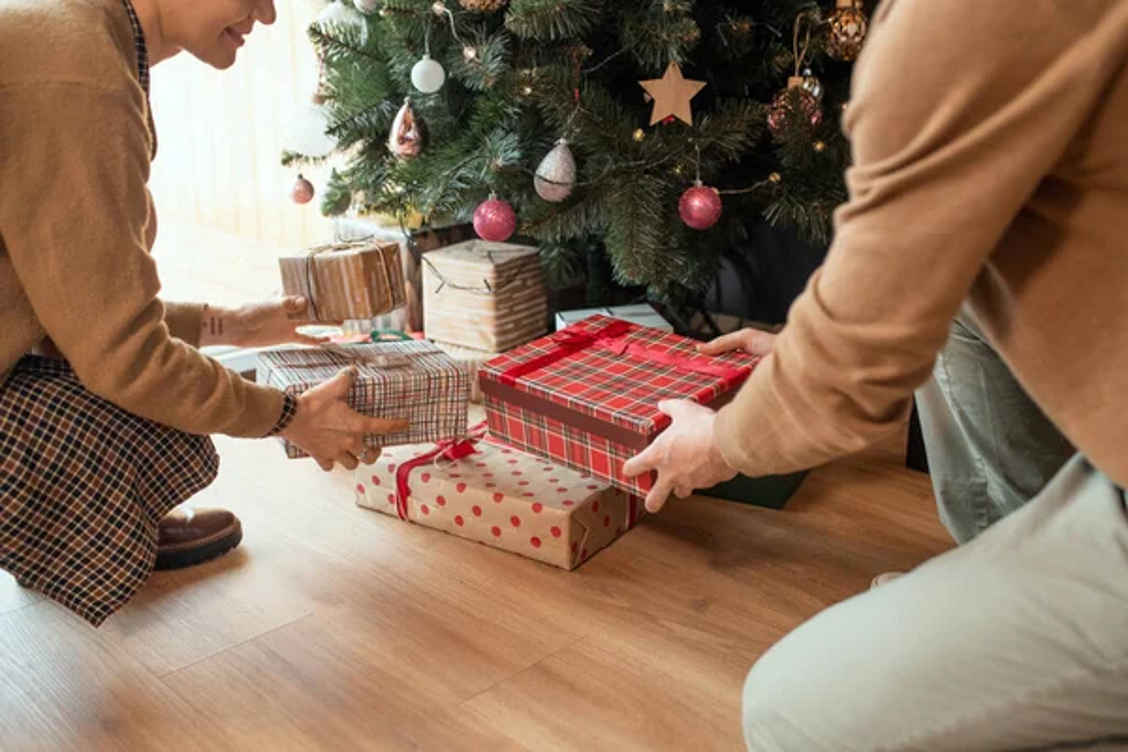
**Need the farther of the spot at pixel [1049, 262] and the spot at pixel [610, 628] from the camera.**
the spot at pixel [610, 628]

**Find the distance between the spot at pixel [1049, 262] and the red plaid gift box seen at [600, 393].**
about 0.75 m

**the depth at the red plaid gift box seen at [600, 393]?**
about 2.12 m

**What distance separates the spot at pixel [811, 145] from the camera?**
about 2.53 m

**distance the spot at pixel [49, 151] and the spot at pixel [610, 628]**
about 0.89 m

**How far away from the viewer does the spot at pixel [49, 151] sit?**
about 1.77 m

